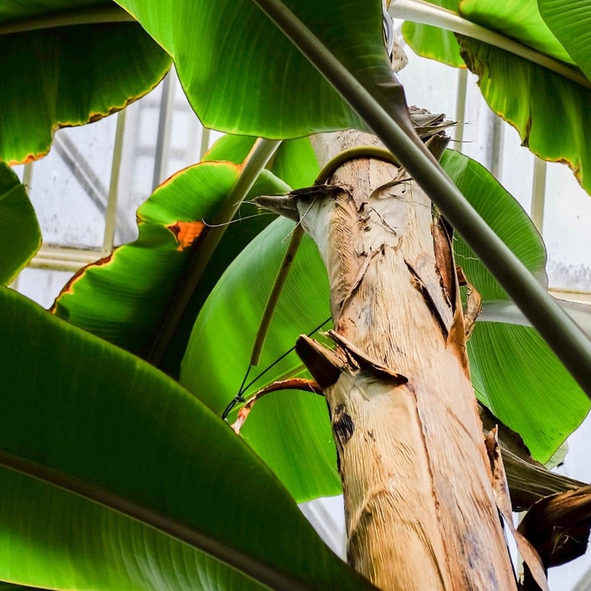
camera-to-surface at column 301, row 461 minus camera-to-surface at column 243, row 45? [feet] Format: JSON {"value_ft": 3.1}
I'd like to know which is nearer the camera: the surface at column 41, row 472 or the thin hanging string at pixel column 265, row 370. Format: JSON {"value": "surface at column 41, row 472"}
What is the depth value of the surface at column 15, row 97? [feet] Format: JSON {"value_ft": 9.3}
Work out how far the surface at column 15, row 97 is from the thin hanging string at pixel column 265, row 370. [feet] Format: JSON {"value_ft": 2.9}
